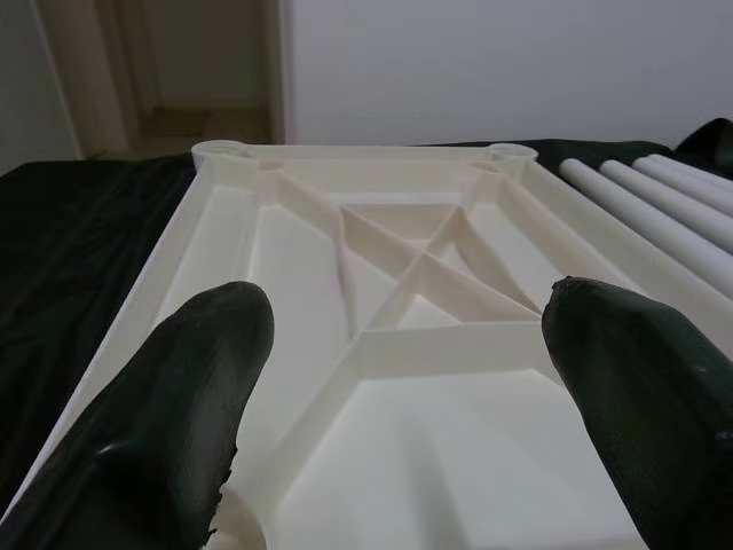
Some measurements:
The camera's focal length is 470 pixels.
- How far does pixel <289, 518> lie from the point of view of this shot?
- 17.2 centimeters
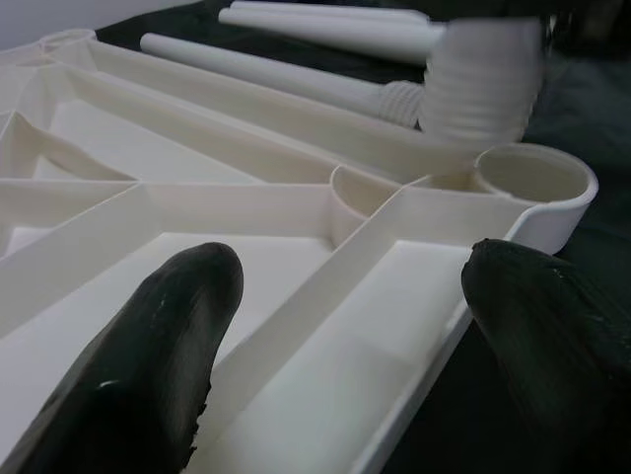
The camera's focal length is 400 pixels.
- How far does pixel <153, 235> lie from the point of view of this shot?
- 18.7 centimeters
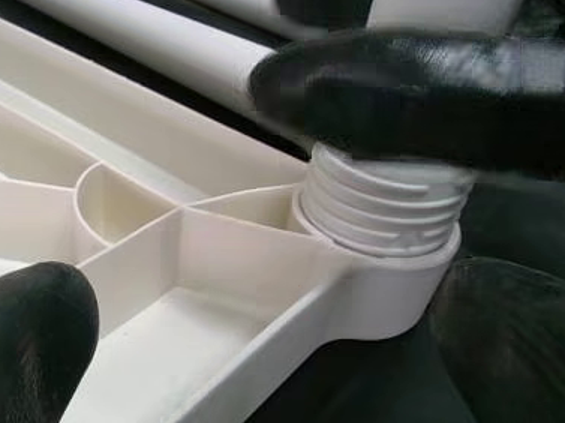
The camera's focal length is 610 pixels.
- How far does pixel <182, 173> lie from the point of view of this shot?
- 22.5 centimeters
